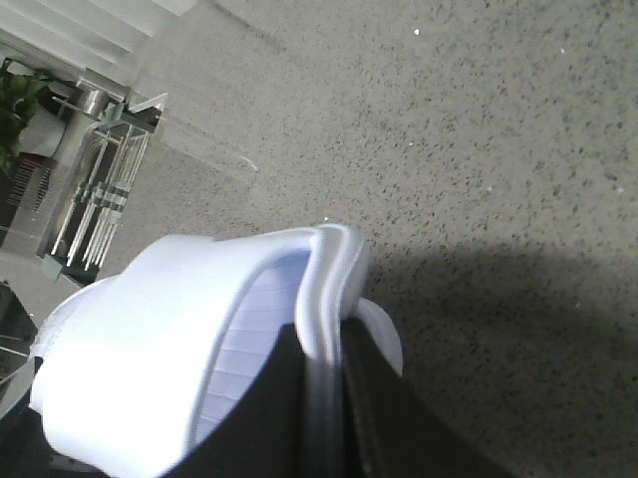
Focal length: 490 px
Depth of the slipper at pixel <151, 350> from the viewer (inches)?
5.5 inches.
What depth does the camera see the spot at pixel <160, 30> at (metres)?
1.017 metres.
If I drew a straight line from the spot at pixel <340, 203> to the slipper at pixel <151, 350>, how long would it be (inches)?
9.2 inches.
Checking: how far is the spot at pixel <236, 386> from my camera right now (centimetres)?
15.9 centimetres.
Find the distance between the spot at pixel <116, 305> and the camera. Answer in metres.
0.164 metres.
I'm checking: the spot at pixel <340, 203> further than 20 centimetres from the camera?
Yes.
